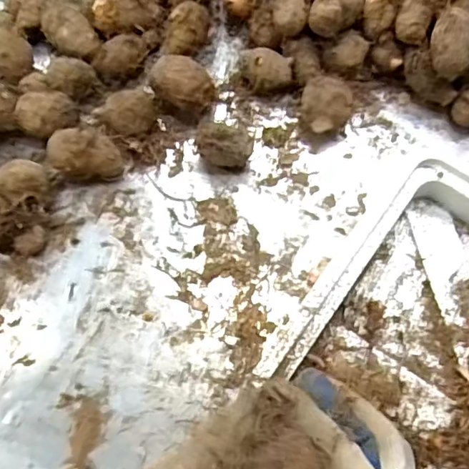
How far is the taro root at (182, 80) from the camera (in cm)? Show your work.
Endpoints: (149, 84), (214, 84)
Actual span ≈ 6.0 cm
Apparent span = 214 − 149 = 65 px
Focal length ≈ 550 px
Distance = focal length × actual span ÷ apparent span = 550 × 6.0 ÷ 65 = 50.8 cm
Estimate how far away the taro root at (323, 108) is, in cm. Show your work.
Endpoints: (326, 75), (326, 133)
Actual span ≈ 5.4 cm
Apparent span = 133 − 75 = 58 px
Distance = focal length × actual span ÷ apparent span = 550 × 5.4 ÷ 58 = 51.2 cm
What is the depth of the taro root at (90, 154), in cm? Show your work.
Endpoints: (45, 154), (122, 154)
Actual span ≈ 6.7 cm
Apparent span = 122 − 45 = 77 px
Distance = focal length × actual span ÷ apparent span = 550 × 6.7 ÷ 77 = 47.9 cm
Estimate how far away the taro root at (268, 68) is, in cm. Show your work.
Endpoints: (238, 70), (292, 70)
Actual span ≈ 5.1 cm
Apparent span = 292 − 238 = 54 px
Distance = focal length × actual span ÷ apparent span = 550 × 5.1 ÷ 54 = 51.9 cm
